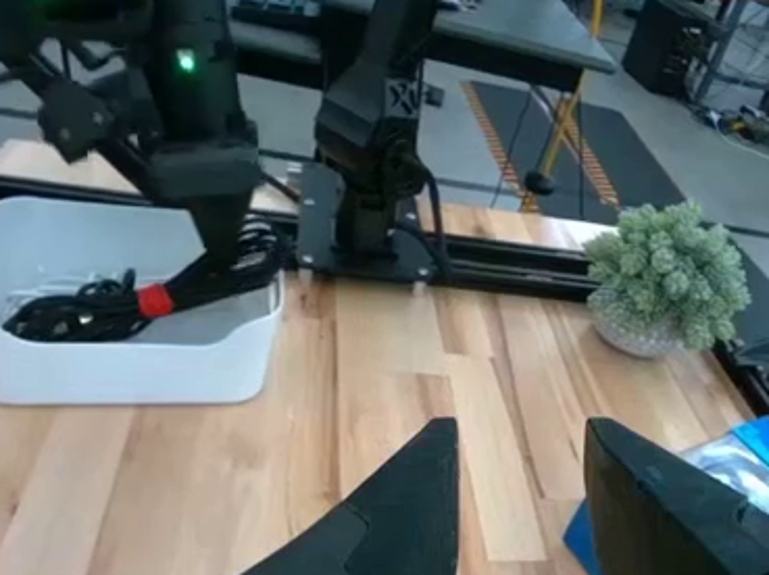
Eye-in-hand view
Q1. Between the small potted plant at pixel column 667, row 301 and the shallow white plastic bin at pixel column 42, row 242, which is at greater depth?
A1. small potted plant

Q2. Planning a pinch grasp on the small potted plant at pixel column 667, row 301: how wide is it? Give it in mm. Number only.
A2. 128

